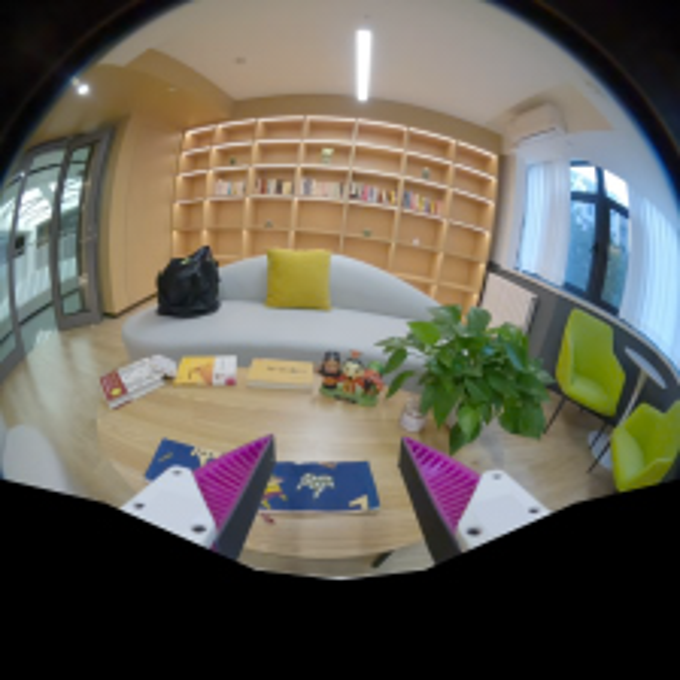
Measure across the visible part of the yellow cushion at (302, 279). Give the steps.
True size ≈ 37.6 cm
Endpoints: (268, 279), (329, 279)
Apparent size = 329 - 268 = 61 px
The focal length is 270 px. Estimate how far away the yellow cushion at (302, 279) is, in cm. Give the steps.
Distance = focal length × true size / apparent size = 270 × 37.6 / 61 = 166.4 cm
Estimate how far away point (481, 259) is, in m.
2.848
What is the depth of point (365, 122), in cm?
210.8
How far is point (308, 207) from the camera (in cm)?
280.1
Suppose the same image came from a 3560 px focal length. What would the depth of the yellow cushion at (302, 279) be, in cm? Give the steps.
Distance = focal length × true size / apparent size = 3560 × 37.6 / 61 = 2194.4 cm
